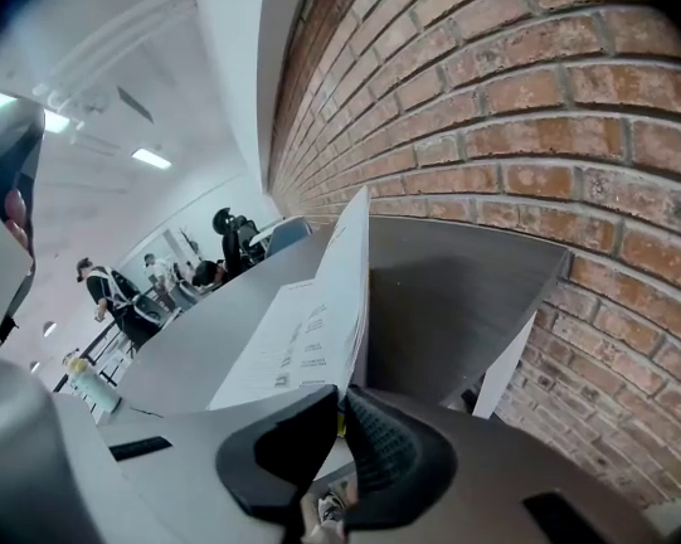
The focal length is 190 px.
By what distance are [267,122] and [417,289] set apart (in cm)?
130.2

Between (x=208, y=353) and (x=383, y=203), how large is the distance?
582mm

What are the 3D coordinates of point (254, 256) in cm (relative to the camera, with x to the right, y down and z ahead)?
(-98.0, -19.3, 210.4)

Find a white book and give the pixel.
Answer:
(305, 320)

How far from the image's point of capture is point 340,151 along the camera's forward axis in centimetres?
62.0

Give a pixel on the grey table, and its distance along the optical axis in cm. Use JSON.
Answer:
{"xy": [175, 344], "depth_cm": 41.1}

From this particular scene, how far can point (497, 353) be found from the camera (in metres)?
0.118

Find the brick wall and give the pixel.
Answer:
[589, 131]

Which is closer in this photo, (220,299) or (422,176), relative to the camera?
(422,176)

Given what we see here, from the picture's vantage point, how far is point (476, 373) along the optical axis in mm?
114

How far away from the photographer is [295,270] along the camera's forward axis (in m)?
0.481

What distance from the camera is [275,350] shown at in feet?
0.731

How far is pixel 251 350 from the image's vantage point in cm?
24.4

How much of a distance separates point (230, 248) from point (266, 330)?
1.080 m

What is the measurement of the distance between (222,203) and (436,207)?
468.4cm

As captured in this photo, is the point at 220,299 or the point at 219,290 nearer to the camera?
the point at 220,299

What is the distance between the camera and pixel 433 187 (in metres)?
0.362

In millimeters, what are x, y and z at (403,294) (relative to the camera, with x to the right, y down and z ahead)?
(79, 27, 233)

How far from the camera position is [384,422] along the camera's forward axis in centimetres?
6.8

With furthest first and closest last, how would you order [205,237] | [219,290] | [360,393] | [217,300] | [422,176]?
[205,237], [219,290], [217,300], [422,176], [360,393]
